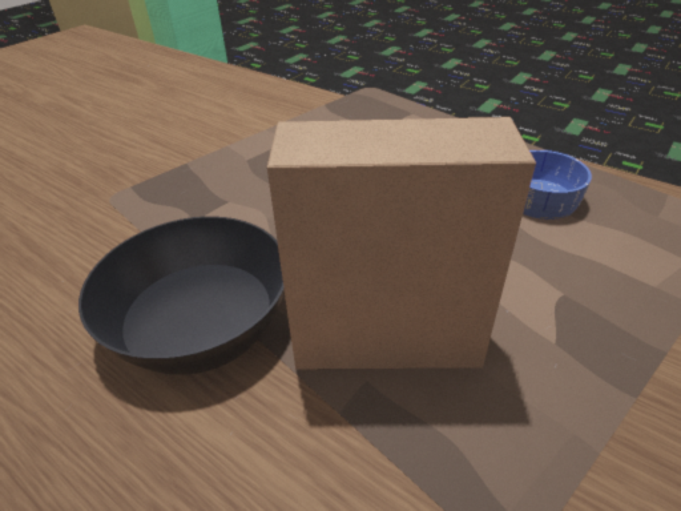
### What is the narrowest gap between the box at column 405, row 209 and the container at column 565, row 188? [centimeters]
13.4

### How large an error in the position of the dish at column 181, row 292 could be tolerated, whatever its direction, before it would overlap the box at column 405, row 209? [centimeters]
0.6

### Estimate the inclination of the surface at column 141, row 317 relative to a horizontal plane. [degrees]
0

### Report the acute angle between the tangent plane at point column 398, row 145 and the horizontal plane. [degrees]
0

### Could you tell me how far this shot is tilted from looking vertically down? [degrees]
49

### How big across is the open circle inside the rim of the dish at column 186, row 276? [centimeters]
13.2

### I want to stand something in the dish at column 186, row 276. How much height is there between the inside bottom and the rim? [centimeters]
3.6

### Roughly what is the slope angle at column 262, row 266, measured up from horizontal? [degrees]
63

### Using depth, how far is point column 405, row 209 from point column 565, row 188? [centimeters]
29.3

